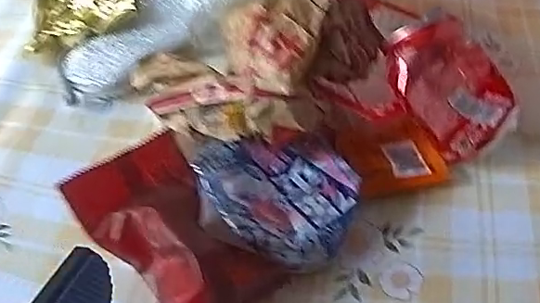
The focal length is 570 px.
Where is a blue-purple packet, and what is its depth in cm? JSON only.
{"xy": [281, 196], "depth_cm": 34.9}
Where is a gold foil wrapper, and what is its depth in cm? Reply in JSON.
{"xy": [86, 6], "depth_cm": 50.6}
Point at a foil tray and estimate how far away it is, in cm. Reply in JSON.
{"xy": [109, 57], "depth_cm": 45.0}
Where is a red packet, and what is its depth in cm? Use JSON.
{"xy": [170, 243], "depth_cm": 29.5}
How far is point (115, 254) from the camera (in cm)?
31.1
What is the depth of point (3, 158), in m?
0.389
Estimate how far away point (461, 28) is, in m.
0.401
